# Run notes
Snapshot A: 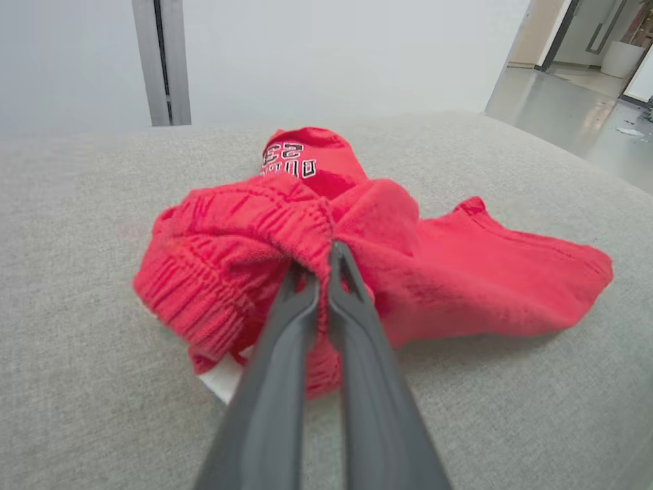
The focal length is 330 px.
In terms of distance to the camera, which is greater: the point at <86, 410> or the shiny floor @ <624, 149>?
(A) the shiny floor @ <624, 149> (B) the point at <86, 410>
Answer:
(A) the shiny floor @ <624, 149>
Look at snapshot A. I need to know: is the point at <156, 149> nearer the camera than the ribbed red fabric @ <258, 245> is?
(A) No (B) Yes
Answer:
(A) No
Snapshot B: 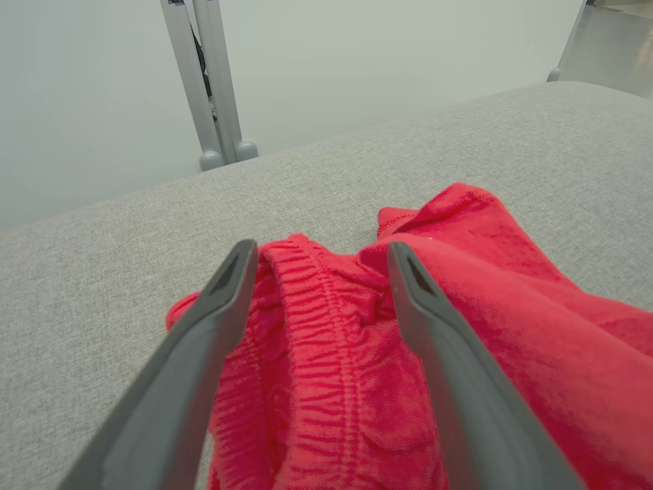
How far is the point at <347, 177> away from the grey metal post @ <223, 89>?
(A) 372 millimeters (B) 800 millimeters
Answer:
(A) 372 millimeters
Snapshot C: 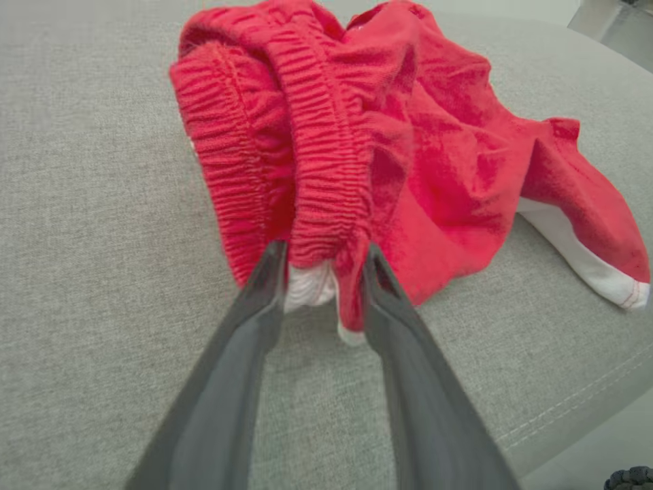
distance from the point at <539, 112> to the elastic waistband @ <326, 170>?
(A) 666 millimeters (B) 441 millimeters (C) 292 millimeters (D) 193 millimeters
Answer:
(C) 292 millimeters
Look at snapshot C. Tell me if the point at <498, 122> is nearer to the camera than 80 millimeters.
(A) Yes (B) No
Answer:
(B) No
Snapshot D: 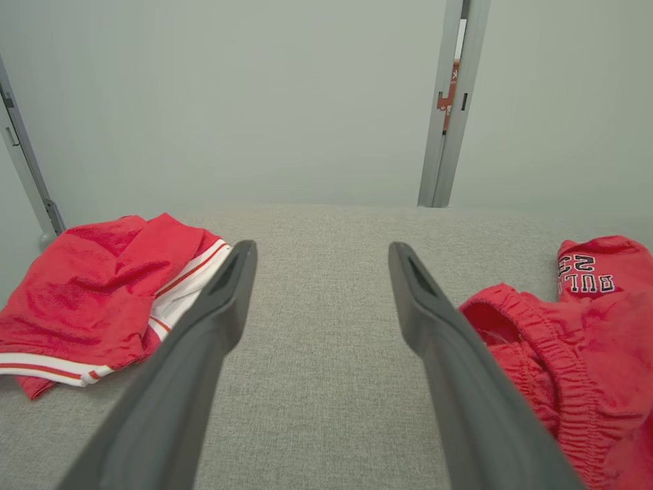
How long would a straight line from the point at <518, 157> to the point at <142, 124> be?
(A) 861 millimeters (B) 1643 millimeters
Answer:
(A) 861 millimeters
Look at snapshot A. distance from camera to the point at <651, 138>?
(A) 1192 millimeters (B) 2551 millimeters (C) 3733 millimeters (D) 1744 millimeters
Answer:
(B) 2551 millimeters
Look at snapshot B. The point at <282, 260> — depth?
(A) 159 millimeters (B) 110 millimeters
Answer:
(B) 110 millimeters
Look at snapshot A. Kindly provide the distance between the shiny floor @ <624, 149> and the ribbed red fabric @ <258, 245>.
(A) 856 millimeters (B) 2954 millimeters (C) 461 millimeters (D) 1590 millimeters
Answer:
(B) 2954 millimeters
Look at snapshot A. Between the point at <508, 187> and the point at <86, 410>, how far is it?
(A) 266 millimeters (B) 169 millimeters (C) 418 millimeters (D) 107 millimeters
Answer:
(C) 418 millimeters
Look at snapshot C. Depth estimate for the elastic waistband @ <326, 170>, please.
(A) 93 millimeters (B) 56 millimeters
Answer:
(A) 93 millimeters
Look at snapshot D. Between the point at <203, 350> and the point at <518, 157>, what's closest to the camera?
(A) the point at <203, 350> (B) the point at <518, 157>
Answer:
(A) the point at <203, 350>
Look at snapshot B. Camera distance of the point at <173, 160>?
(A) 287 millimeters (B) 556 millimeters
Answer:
(B) 556 millimeters
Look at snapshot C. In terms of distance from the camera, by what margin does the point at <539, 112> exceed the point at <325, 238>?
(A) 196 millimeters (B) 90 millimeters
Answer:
(A) 196 millimeters
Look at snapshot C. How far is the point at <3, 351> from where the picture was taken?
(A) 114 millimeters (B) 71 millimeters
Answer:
(A) 114 millimeters
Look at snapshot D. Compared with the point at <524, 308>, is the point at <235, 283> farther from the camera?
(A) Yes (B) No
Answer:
(B) No
